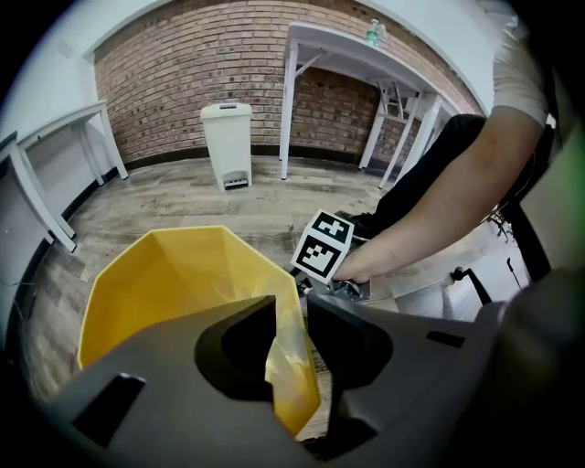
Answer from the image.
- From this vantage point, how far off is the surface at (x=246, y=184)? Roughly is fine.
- 0.72 metres
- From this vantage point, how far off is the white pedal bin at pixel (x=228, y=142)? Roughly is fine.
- 0.50 metres
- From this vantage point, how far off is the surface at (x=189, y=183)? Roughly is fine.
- 0.71 metres
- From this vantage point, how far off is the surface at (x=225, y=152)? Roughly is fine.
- 0.53 metres
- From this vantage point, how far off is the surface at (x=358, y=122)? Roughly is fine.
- 0.95 metres
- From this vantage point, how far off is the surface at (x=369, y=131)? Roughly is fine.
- 0.99 metres
